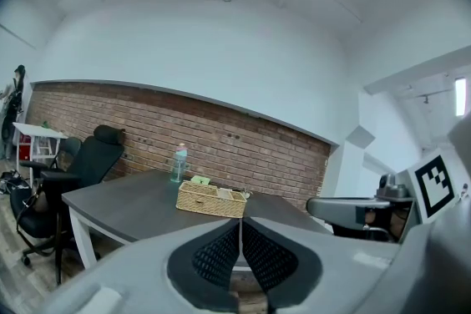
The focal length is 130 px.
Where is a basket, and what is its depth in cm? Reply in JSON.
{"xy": [211, 200], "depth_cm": 52.5}
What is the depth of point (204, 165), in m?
1.070
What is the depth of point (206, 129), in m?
1.067
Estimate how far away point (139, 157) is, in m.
0.953
